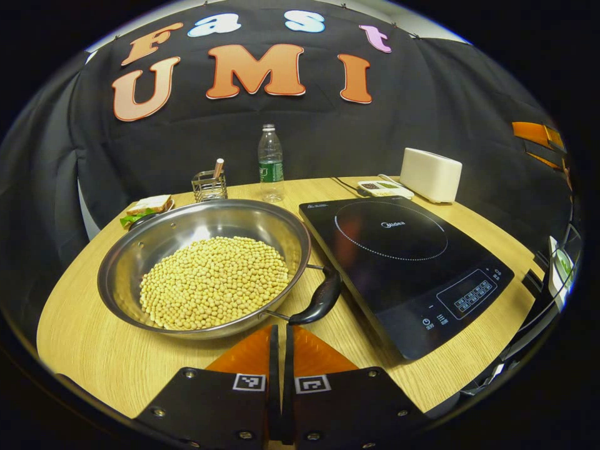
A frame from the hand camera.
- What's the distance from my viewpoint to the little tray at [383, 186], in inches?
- Around 24.2 inches.
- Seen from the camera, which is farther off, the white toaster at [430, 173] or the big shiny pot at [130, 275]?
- The white toaster is farther.
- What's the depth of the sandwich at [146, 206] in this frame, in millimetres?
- Somewhere near 414 millimetres.
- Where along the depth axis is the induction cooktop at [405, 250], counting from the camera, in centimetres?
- 24.9 centimetres or so.
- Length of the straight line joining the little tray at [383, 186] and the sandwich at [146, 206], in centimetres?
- ~71.6 centimetres
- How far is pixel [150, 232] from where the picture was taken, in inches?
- It's roughly 10.2 inches from the lens.
